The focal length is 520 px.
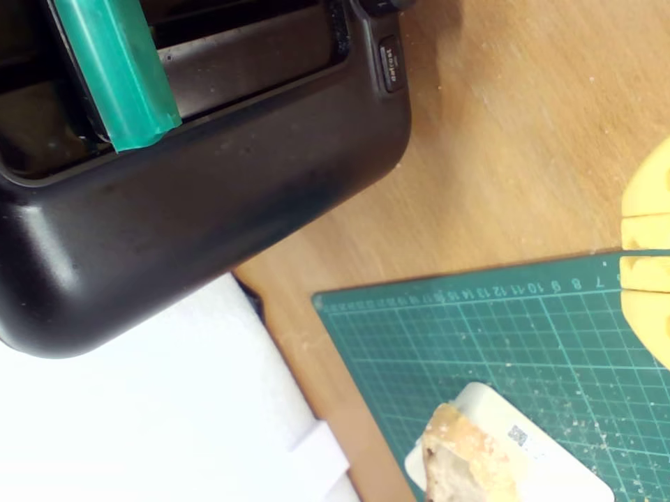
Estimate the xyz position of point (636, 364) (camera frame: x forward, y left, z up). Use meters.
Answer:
(0.335, -0.193, -0.073)

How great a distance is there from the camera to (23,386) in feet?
1.654

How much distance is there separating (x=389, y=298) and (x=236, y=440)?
0.290 meters

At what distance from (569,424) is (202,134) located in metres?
0.346

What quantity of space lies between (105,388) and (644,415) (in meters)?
0.489

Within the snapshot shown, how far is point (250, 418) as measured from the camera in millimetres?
637

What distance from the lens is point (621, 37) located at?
0.263 metres

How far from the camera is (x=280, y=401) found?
2.179 ft

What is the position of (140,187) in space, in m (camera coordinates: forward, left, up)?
(0.201, 0.074, 0.024)

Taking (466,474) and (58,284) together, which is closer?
(58,284)

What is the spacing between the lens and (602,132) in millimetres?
289

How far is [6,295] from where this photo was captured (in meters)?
0.187

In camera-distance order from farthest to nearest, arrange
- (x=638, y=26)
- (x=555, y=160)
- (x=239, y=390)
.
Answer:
(x=239, y=390) > (x=555, y=160) > (x=638, y=26)

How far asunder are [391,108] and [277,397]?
0.458 m

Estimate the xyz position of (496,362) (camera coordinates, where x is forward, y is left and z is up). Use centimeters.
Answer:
(41.9, -13.0, -9.0)

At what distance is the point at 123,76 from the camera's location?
0.169 m

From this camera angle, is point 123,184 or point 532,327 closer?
point 123,184

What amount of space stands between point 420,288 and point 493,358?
0.262ft

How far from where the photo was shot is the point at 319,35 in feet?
0.865

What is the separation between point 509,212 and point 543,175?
37mm

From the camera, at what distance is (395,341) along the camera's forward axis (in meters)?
0.498

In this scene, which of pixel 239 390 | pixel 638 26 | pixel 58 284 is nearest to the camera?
pixel 58 284

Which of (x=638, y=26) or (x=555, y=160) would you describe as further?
(x=555, y=160)
